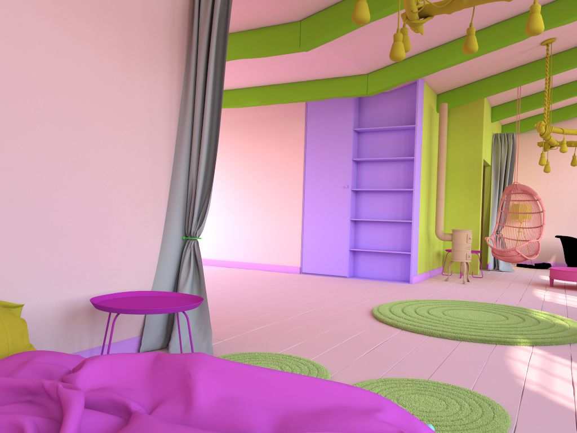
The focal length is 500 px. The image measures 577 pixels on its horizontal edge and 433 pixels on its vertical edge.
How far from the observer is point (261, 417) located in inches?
53.7

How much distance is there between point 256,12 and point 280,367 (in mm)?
3524

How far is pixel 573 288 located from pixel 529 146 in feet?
16.5

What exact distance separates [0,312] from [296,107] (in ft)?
22.3

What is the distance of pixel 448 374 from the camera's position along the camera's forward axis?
9.96ft

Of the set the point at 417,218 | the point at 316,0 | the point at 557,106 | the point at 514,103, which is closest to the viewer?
the point at 316,0

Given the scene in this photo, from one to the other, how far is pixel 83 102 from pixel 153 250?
1054 mm

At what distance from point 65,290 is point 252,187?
6.03 metres

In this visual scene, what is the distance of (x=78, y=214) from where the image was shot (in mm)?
2846

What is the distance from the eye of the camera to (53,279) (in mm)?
2723

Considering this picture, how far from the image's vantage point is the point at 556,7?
5781 millimetres

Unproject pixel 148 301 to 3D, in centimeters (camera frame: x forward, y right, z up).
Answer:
(280, -78, -45)

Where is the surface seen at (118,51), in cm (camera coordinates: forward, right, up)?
(306, -104, 105)

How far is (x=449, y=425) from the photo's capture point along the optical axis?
2.21 m

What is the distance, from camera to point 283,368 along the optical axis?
2970 millimetres

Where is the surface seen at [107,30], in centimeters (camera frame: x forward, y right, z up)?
(298, -108, 115)

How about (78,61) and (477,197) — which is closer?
(78,61)

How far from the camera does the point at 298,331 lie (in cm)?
407

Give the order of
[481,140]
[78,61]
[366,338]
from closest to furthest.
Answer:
1. [78,61]
2. [366,338]
3. [481,140]

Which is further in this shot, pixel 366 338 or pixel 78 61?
pixel 366 338

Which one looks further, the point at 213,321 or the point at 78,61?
the point at 213,321

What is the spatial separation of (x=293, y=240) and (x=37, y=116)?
19.5 ft

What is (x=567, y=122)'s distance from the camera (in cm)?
1119
